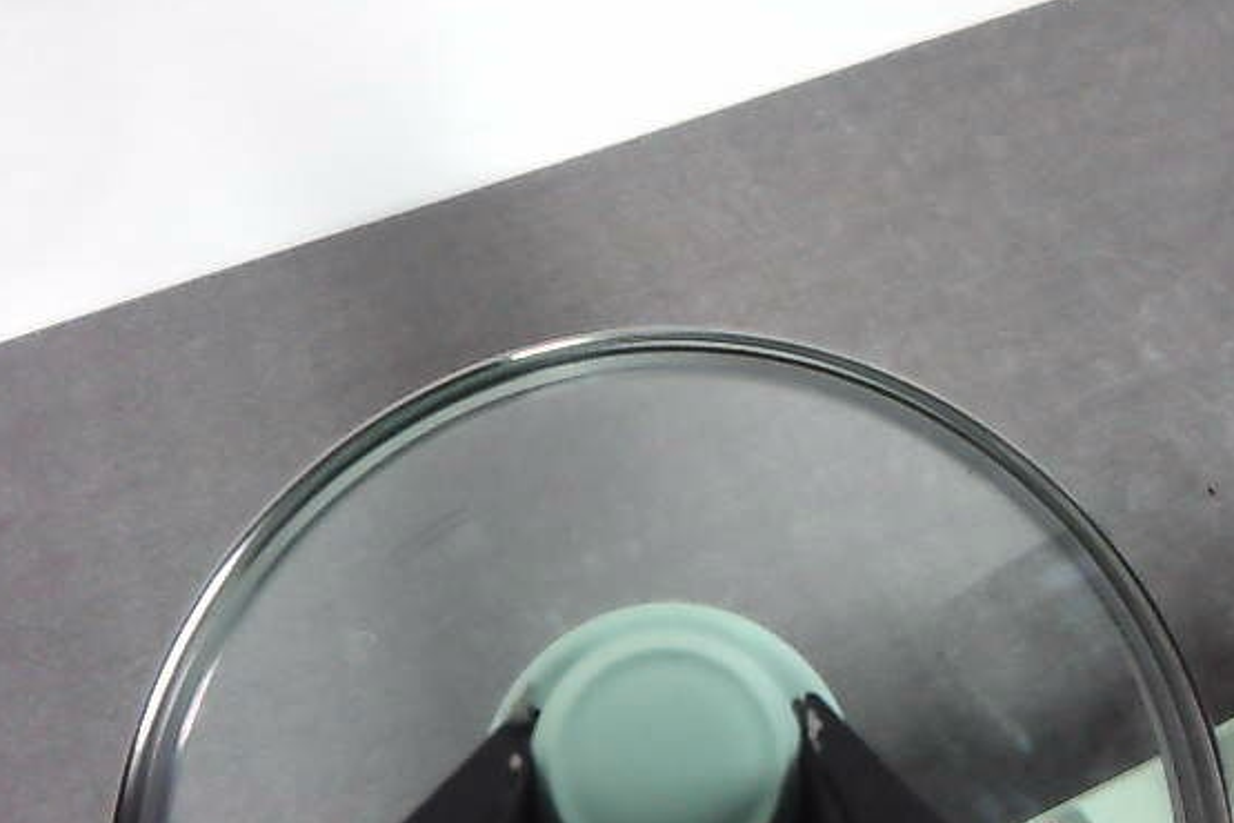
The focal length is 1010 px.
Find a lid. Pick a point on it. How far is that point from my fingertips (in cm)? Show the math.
Where the fingertips would meet: at (676, 735), depth ≈ 12.3 cm
Lid: at (881, 586), depth ≈ 42.0 cm
Ahead = object depth − fingertip depth = 42.0 − 12.3 = 29.7 cm
Right of the fingertips ≈ 8.8 cm
Down from the fingertips ≈ 0.9 cm
Distance = √(ahead² + right² + down²) = √(29.7² + 8.8² + 0.9²) = 31.0 cm
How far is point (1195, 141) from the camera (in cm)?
53.7
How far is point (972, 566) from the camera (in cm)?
42.1
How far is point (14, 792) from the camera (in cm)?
38.3
